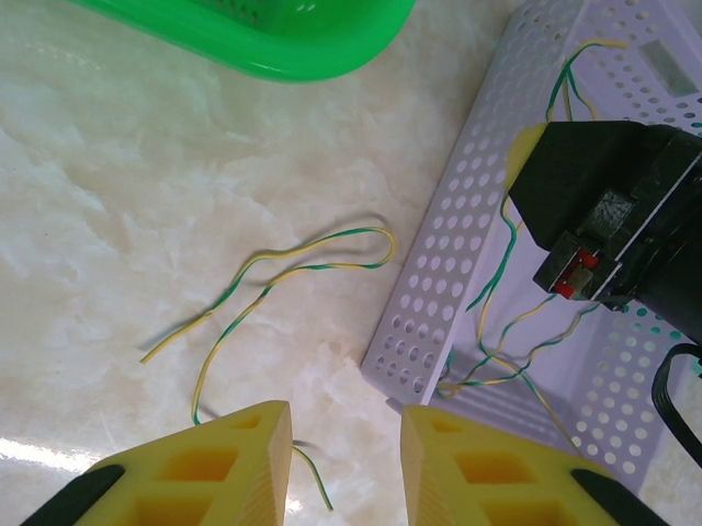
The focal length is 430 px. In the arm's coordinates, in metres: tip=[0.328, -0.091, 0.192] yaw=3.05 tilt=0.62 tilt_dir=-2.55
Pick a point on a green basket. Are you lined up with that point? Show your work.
Green basket: pixel (274, 44)
Going straight down, the gripper lands at: (195, 303)
Gap right in the picture ≈ 0.013 m
Gap up in the picture ≈ 0.112 m
Picture right, in the arm's axes = (cos(yaw), sin(yaw)) = (cos(3.05), sin(3.05)) = (-0.996, 0.091)
Picture up, in the arm's axes = (-sin(yaw), cos(yaw)) = (-0.091, -0.996)
Move = gap right × picture right + gap up × picture up = 0.013 × (-0.996, 0.091) + 0.112 × (-0.091, -0.996) = (-0.023, -0.110) m
Target = tip + move = (0.328, -0.091) + (-0.023, -0.110) = (0.305, -0.201) m
Distance to move = √((-0.023)² + (-0.110)²) = 0.112 m
Lined up (within 0.02 m)? 0.112 ≥ 0.02, so no
